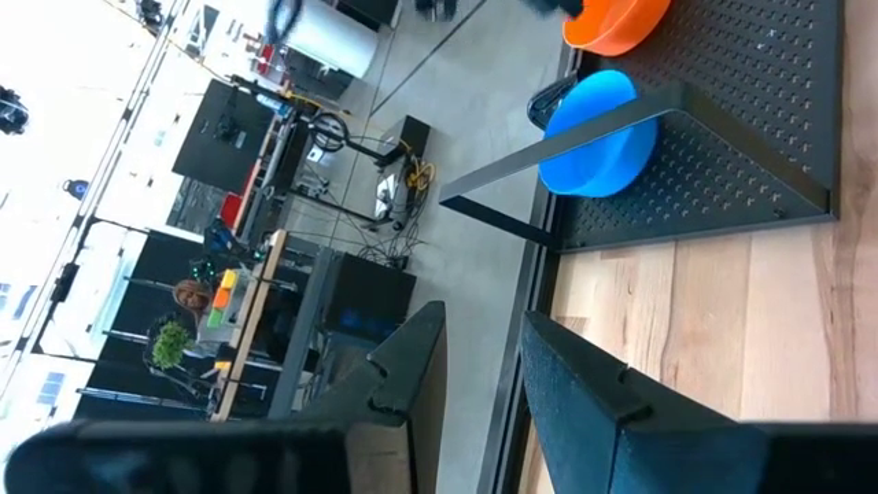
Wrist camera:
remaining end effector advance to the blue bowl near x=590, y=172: 31 centimetres
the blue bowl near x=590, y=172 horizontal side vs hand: right
